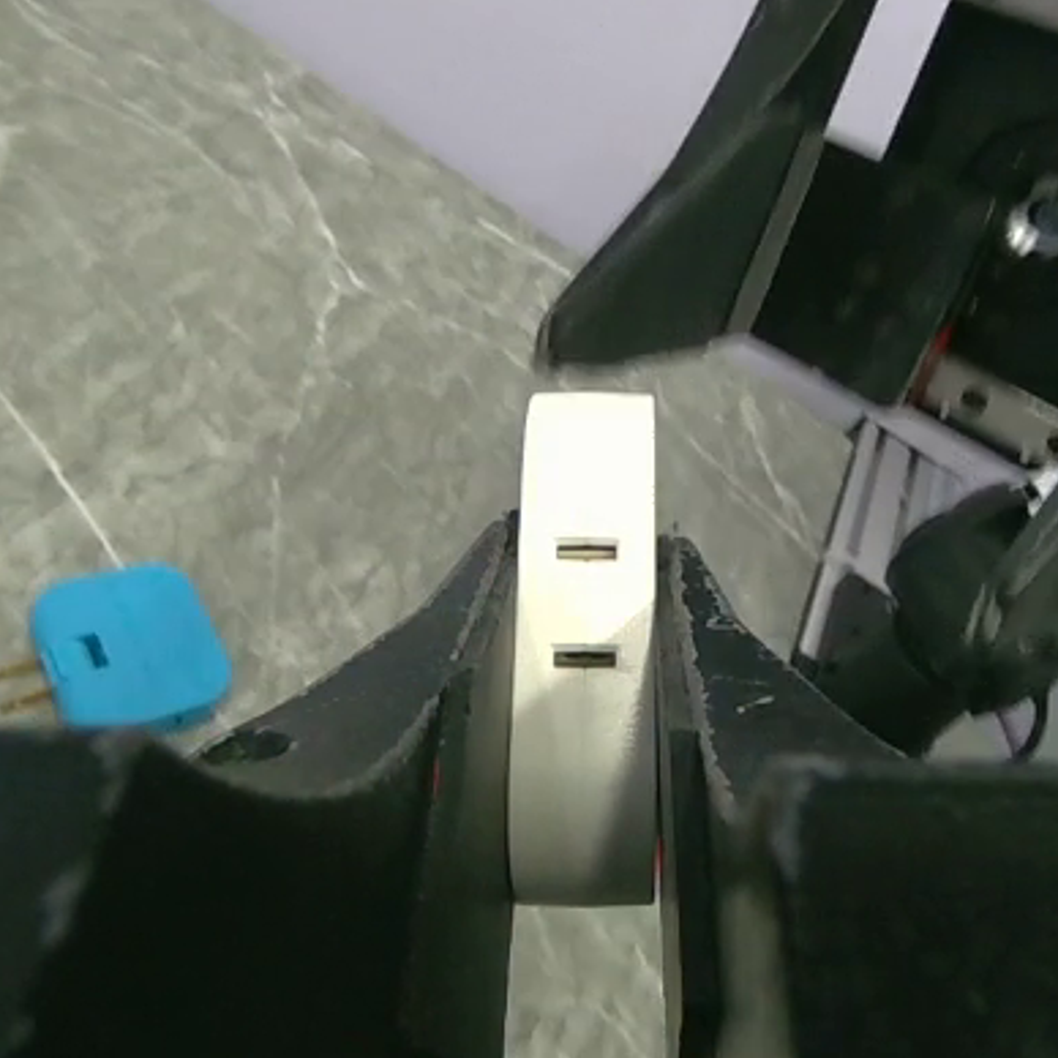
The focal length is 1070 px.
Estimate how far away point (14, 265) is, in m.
0.503
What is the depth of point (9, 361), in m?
0.463
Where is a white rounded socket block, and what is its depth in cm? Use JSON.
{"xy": [595, 494], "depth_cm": 13.0}
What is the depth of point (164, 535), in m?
0.441
